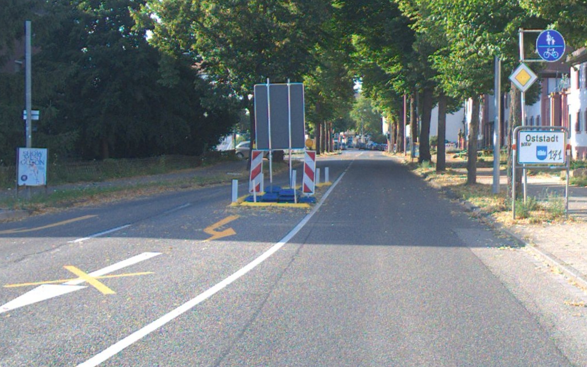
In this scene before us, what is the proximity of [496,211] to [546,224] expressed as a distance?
234cm

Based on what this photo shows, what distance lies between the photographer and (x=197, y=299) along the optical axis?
9311 millimetres

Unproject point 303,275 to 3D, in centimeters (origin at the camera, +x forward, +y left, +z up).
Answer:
(1101, -12, -104)

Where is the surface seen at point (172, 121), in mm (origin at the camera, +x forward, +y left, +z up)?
(52209, 6714, 3293)

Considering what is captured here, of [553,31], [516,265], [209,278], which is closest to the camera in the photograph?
[209,278]

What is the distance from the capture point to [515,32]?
18.4 m

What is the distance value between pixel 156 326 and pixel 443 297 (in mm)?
3056

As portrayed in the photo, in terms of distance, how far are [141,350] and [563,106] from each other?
227 feet

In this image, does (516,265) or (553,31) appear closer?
(516,265)

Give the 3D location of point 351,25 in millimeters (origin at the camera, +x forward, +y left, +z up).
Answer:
(56057, -3501, 9216)

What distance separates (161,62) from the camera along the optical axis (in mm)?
51096

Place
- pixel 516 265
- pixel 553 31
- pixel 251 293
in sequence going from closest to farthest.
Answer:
pixel 251 293 → pixel 516 265 → pixel 553 31

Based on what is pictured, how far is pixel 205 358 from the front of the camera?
6.97 metres

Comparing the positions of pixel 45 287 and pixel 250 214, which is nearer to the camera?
pixel 45 287

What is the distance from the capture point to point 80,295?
31.5ft

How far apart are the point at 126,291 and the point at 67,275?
127cm

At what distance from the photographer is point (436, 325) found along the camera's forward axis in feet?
26.5

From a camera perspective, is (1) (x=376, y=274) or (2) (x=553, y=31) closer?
(1) (x=376, y=274)

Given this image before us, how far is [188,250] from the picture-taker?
43.3 feet

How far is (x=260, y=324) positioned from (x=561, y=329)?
2.61 m

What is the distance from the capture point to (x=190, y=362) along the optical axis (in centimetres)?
687

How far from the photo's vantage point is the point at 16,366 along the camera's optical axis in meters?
6.62

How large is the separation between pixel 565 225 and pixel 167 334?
33.9ft
